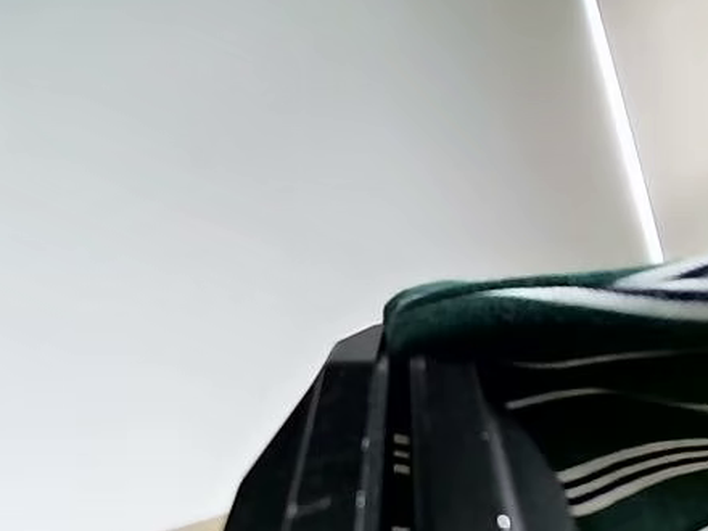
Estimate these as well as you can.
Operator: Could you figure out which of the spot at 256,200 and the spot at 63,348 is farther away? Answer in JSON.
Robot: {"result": "spot at 256,200"}
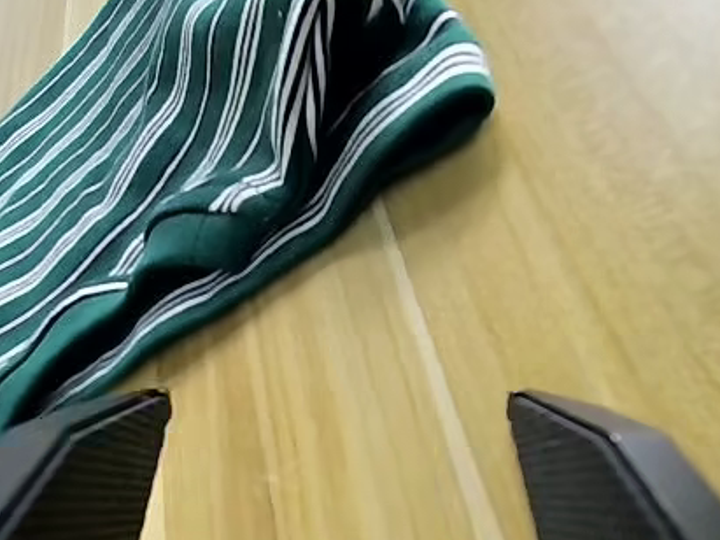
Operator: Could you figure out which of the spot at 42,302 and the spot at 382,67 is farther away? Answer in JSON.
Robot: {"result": "spot at 42,302"}
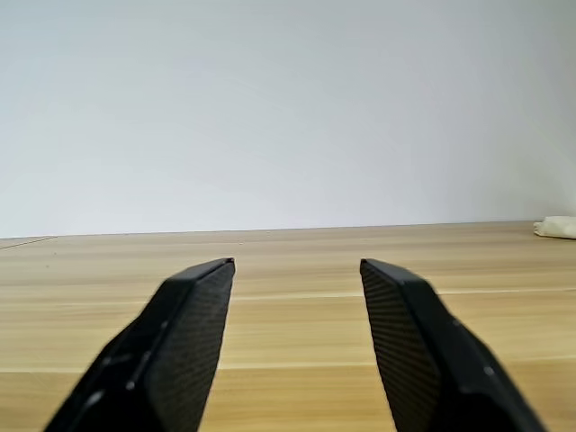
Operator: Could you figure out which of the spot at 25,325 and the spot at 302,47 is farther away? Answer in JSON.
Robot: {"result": "spot at 302,47"}
